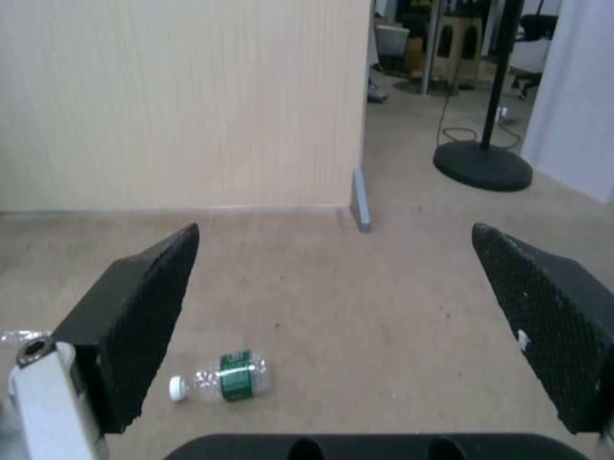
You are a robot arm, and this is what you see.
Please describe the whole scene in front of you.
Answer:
My two dark gripper fingers are open over a beige floor, where a clear plastic bottle with a green label and a white cap lies on its side. Behind it stands a pale panel with a grey foot at its edge. To the right, a black pole rises from a round base, with chairs and other furniture farther back.
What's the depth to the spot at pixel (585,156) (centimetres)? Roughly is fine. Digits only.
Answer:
123
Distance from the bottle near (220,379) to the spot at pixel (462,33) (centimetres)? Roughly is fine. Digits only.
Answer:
316
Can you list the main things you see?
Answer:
I see a clear plastic bottle with a green label, a pale upright panel, a black pole on a round base, and some furniture in the background.
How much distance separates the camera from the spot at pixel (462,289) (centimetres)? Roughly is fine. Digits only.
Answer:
78
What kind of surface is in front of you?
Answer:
A plain beige floor indoors.
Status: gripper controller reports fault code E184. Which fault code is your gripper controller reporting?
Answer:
The gripper controller is reporting fault code E184.
